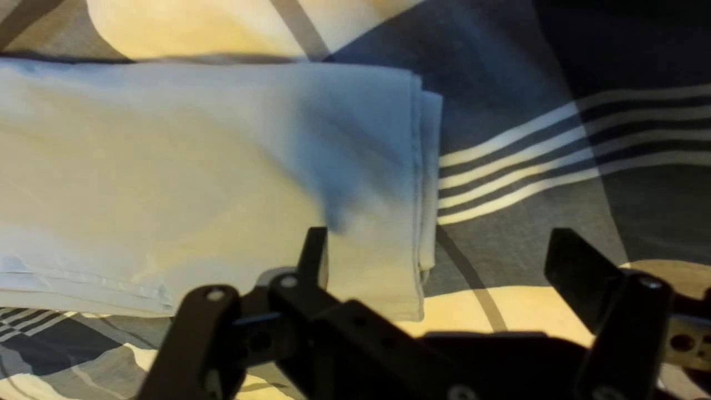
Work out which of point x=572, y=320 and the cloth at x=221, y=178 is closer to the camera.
The cloth at x=221, y=178, I think.
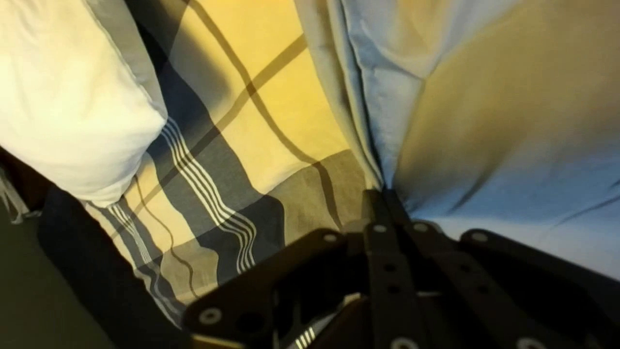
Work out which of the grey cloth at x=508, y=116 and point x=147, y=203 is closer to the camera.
The grey cloth at x=508, y=116, I think.
